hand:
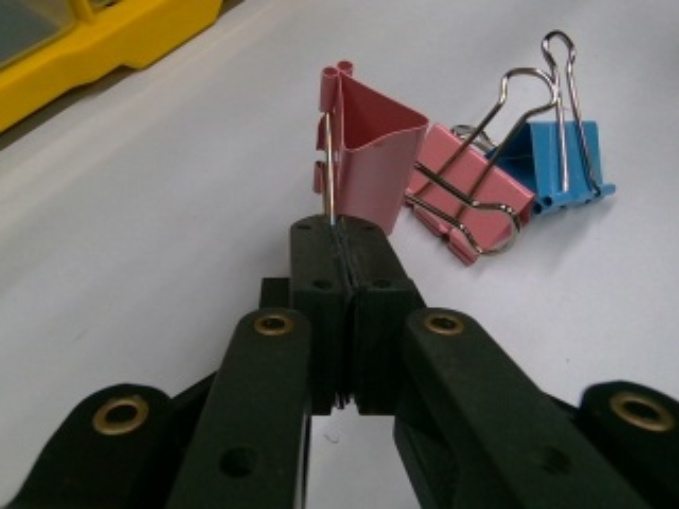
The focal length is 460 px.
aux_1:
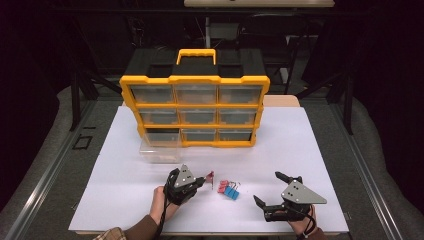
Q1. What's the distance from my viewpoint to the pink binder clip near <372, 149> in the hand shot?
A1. ~9.0 cm

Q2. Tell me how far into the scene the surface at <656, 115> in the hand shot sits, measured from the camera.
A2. ~20.0 cm

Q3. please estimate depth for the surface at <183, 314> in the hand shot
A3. ~14.1 cm

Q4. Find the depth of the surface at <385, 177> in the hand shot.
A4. ~9.9 cm

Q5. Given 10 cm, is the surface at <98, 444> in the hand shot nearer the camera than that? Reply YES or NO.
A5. YES

